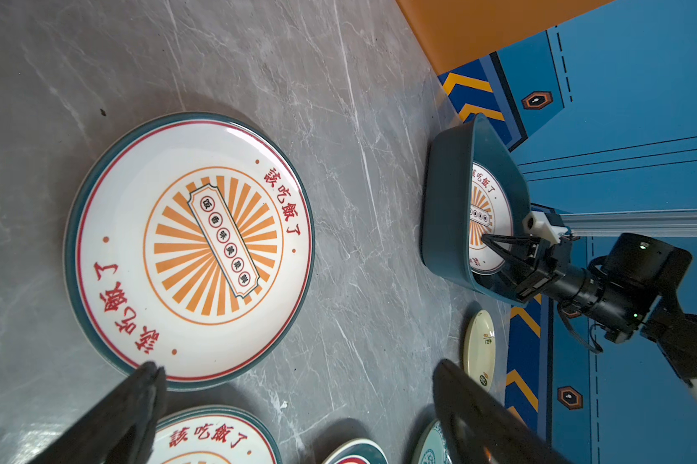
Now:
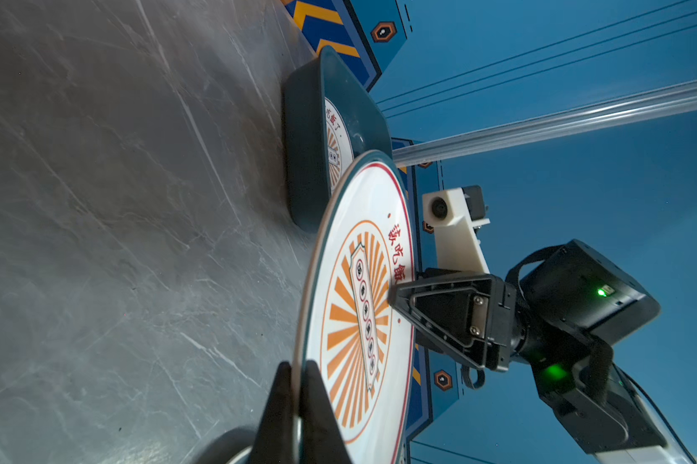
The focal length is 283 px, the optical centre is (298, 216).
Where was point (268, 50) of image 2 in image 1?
[422, 113]
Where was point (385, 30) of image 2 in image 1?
[539, 99]
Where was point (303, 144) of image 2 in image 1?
[444, 194]
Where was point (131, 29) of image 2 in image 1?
[343, 100]
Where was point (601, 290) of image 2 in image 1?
moved
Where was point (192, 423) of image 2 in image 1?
[330, 394]
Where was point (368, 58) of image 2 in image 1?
[515, 122]
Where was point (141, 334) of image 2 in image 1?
[315, 308]
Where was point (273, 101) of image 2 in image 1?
[420, 155]
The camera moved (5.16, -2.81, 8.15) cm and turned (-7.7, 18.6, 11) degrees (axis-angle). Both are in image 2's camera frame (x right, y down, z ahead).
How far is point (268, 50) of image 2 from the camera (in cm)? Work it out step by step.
Match in image 1: (422, 113)
Lens distortion: small, but non-square pixels can throw off triangulation
Estimated depth ≈ 38.6 cm
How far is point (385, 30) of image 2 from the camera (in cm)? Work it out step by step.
Match in image 1: (539, 99)
Lens distortion: small, but non-square pixels can throw off triangulation
Estimated depth ≈ 51.5 cm
